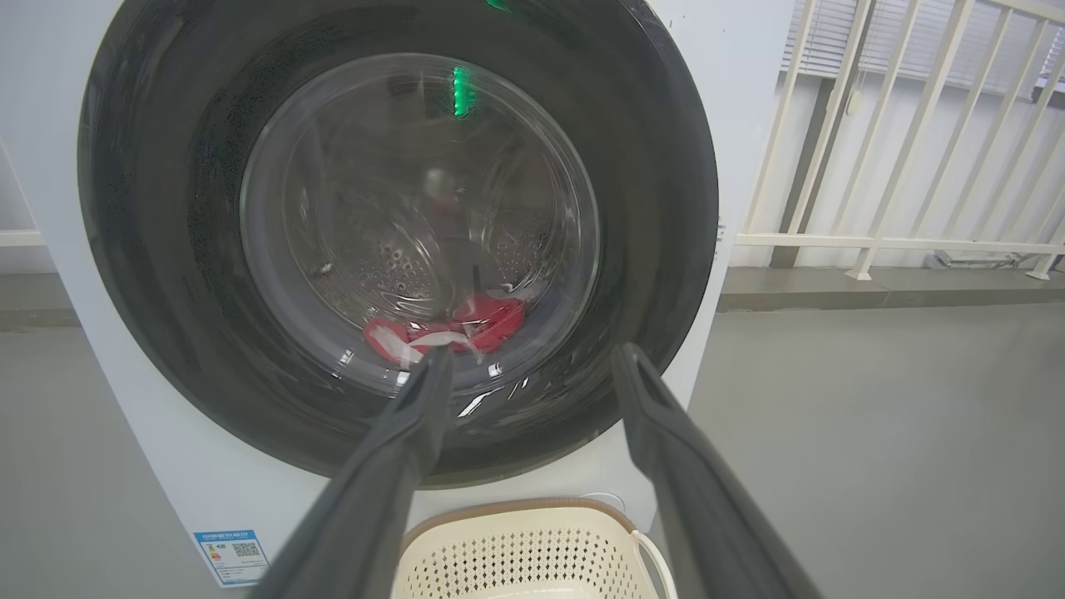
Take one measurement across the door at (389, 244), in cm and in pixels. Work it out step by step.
Real size ≈ 46.7 cm
Edges: (90, 244), (715, 244)
Size in the image = 715 - 90 = 625 px
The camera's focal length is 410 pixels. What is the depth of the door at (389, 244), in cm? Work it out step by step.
Depth = focal length × real size / size in the image = 410 × 46.7 / 625 = 30.6 cm
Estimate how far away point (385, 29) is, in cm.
26.0
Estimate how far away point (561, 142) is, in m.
0.343
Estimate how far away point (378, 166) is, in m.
0.371
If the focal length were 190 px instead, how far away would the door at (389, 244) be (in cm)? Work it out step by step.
Depth = focal length × real size / size in the image = 190 × 46.7 / 625 = 14.2 cm
